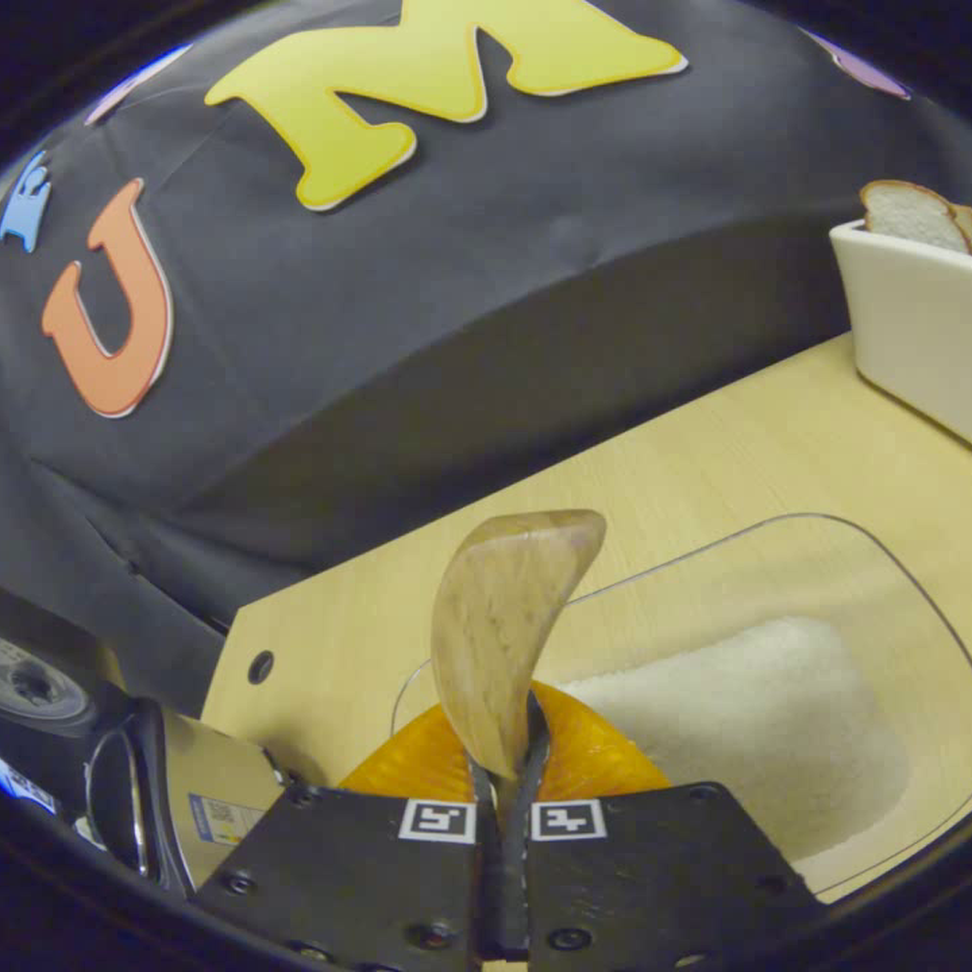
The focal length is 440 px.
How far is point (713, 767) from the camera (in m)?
0.168
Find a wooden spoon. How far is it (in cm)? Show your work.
Pixel: (521, 562)
Opposite edges: (432, 618), (539, 656)
Size in the image = sqrt((539 - 432)^2 + (656 - 618)^2) = 114 px
Physical size ≈ 2.5 cm
Depth = focal length * physical size / size in the image = 440 * 2.5 / 114 = 9.6 cm
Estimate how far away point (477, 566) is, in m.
0.091
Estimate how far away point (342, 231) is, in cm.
27.7
